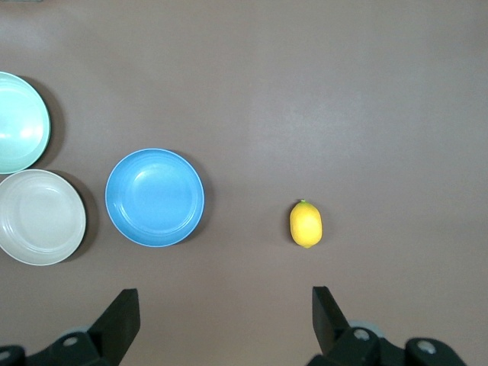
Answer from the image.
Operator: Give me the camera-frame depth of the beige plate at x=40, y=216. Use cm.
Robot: I'd estimate 60.3 centimetres.
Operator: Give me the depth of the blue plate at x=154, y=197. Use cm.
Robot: I'd estimate 59.7 centimetres.
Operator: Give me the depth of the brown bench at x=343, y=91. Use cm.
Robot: I'd estimate 57.6 centimetres.
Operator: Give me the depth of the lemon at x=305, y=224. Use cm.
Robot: I'd estimate 54.1 centimetres.
